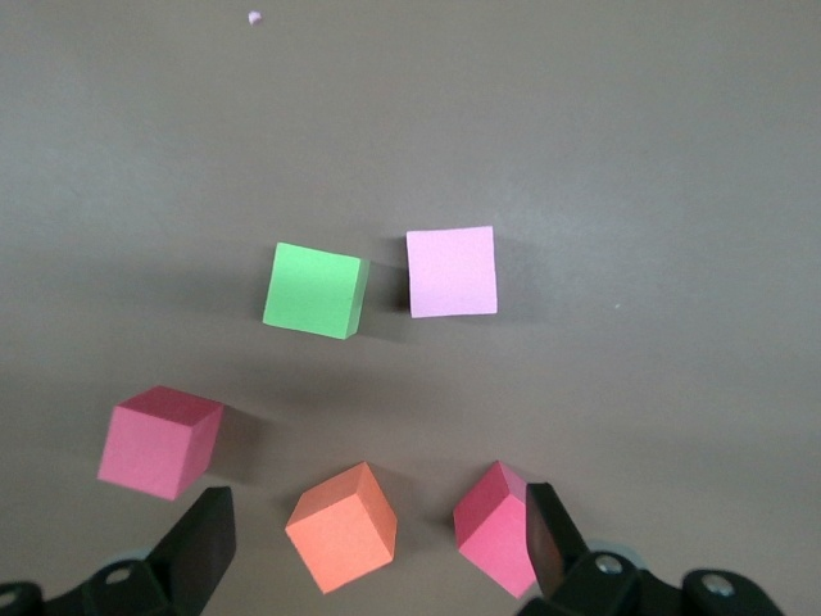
To reach the red block at column 502, row 529, which way would the orange block at column 343, row 526 need to slide across the image, right or left? Answer: Right
robot gripper, reach the orange block at column 343, row 526: which vertical image direction? Answer: Down
To steer the gripper toward the red block at column 502, row 529, which vertical direction in the image is correct? Answer: Down
